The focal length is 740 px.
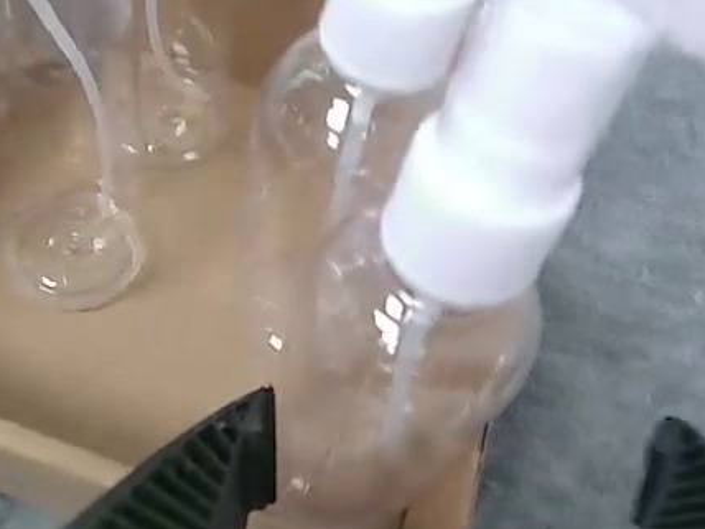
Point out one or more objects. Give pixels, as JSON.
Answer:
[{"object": "capped bottle", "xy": [447, 312]}]

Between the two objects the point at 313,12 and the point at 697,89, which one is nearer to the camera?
the point at 313,12

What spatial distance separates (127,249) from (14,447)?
92mm

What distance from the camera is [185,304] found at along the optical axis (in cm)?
21.3

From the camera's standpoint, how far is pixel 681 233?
0.26 m

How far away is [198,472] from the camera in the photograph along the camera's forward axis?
10.3cm

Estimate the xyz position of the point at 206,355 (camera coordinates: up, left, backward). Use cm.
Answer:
(-2.5, 4.0, -20.6)

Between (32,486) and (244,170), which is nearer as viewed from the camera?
(32,486)

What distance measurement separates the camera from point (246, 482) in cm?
11.3

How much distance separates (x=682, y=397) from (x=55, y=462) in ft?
0.59

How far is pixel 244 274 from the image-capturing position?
0.21 meters

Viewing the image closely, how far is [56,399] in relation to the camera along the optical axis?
7.58 inches

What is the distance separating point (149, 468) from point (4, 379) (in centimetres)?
11.0

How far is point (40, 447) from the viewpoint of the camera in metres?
0.13

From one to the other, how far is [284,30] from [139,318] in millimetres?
100

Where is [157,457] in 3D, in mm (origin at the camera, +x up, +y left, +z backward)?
(-27, 27, -104)

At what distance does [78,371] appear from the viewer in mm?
197

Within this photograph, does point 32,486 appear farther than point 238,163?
No
